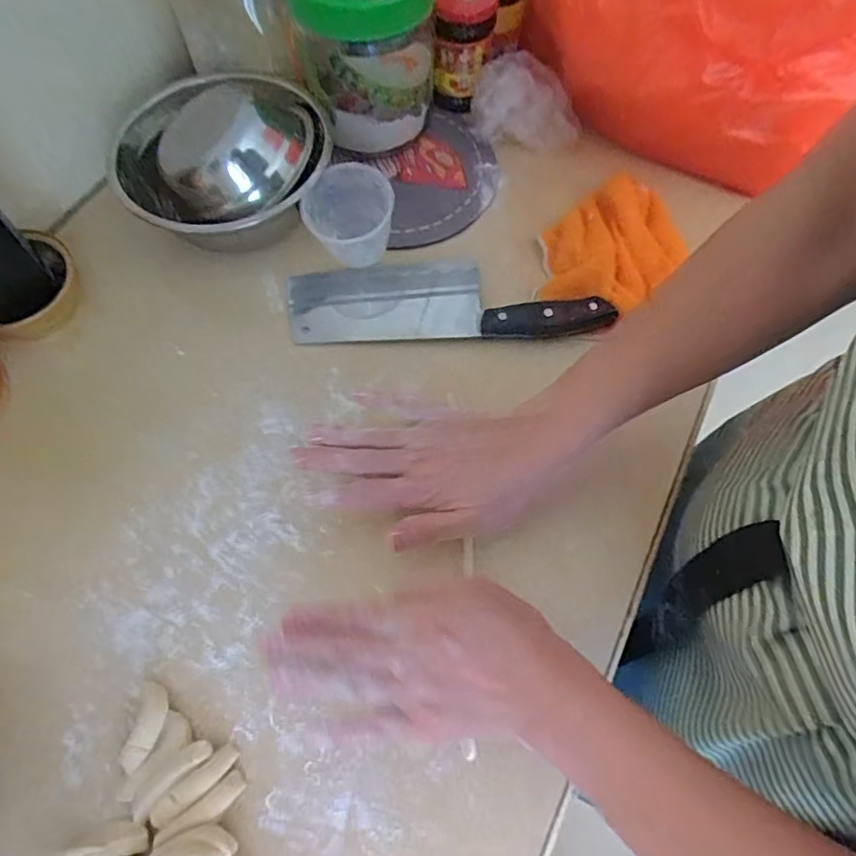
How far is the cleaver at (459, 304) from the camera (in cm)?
49.3
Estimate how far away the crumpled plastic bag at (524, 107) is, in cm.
56.8
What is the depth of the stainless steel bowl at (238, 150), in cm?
51.8
